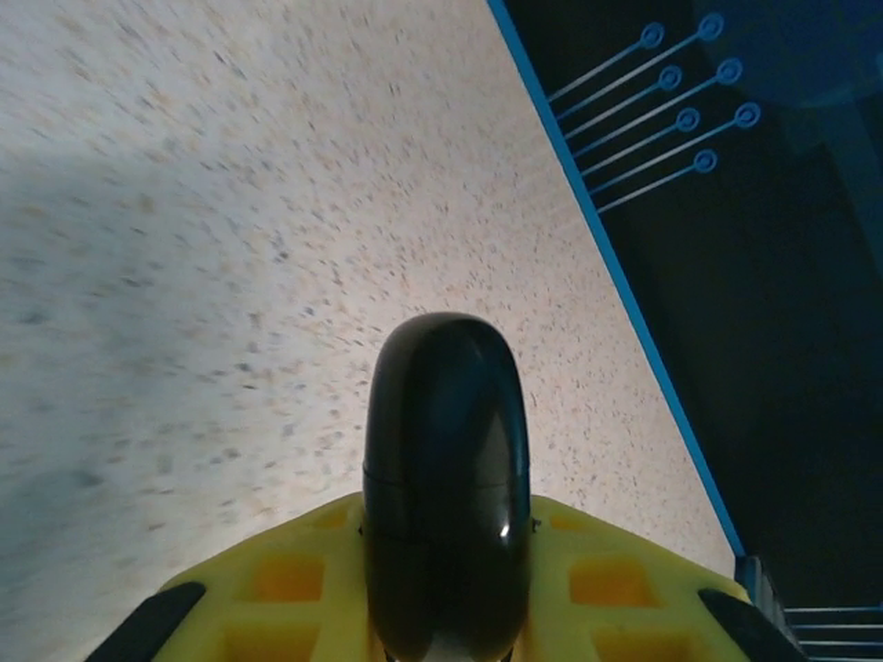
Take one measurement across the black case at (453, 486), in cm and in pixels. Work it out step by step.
True size: about 2.0 cm
Edge pixels: (363, 486), (529, 486)
Size in the image = 529 - 363 = 166 px
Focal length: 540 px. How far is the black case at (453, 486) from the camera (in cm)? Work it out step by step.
Depth = focal length * true size / size in the image = 540 * 2.0 / 166 = 6.5 cm
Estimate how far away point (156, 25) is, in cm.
16.7
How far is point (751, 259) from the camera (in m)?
0.44
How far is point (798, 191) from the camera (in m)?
0.41
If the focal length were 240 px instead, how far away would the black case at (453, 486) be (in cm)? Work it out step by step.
Depth = focal length * true size / size in the image = 240 * 2.0 / 166 = 2.9 cm
